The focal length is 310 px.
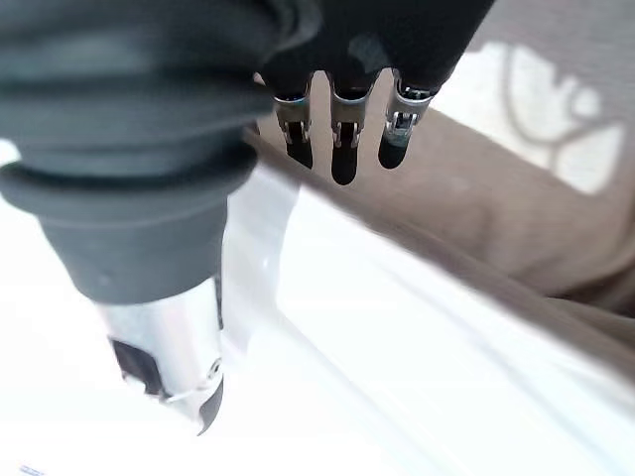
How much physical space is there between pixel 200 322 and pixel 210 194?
5.1cm

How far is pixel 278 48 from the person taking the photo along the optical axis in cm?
6.4

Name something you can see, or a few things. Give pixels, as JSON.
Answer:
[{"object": "white cloth", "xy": [398, 337]}]

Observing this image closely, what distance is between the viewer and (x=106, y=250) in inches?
2.69

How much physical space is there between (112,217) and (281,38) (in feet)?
0.16

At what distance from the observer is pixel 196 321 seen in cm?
9.6

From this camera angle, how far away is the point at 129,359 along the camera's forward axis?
0.09 meters

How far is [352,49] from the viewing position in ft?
0.25

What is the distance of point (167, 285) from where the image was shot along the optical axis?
79 mm

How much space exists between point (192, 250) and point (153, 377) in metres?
0.05

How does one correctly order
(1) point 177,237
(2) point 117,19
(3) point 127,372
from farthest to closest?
1. (3) point 127,372
2. (1) point 177,237
3. (2) point 117,19

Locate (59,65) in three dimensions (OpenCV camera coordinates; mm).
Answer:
(-34, -26, 44)

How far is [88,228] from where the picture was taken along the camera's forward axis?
0.06 meters

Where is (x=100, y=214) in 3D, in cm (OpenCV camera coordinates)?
(-3.9, -0.7, 6.0)

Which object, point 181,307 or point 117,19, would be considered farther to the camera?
point 181,307

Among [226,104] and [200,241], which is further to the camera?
[200,241]

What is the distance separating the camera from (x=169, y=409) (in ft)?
0.40

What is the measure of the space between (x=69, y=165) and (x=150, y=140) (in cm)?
1.7
